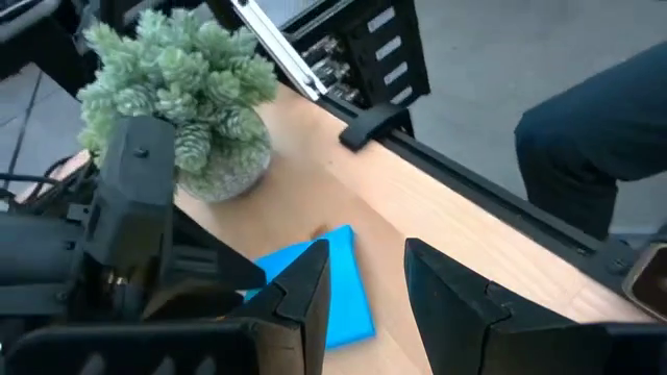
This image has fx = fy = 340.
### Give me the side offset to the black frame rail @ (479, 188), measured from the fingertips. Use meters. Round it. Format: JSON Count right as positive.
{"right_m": 0.08}

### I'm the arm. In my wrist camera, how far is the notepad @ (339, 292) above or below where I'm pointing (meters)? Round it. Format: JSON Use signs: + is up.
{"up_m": -0.07}

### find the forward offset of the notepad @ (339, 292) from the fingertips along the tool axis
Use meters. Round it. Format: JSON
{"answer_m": 0.07}

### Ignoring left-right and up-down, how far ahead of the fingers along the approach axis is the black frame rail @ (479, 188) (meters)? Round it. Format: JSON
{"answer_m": 0.11}

